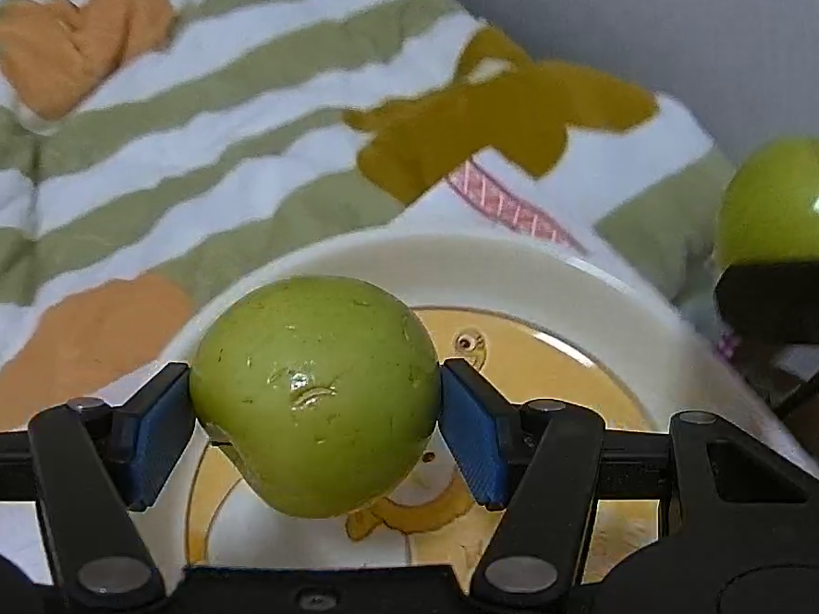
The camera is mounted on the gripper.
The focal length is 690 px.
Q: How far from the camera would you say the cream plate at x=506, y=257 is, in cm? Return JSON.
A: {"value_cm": 24.5}
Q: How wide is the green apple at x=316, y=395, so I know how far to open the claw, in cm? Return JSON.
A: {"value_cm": 4.8}
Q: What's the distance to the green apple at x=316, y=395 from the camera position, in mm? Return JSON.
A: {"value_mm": 125}
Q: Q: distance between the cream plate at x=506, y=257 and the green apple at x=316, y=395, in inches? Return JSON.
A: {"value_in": 5.5}
